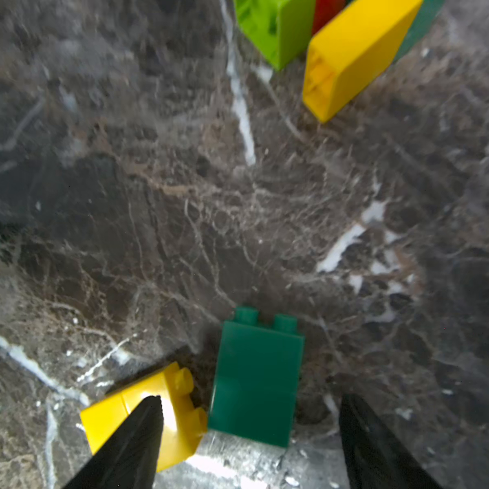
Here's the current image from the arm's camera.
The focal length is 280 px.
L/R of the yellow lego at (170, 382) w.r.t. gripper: left
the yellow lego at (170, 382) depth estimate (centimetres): 11.1
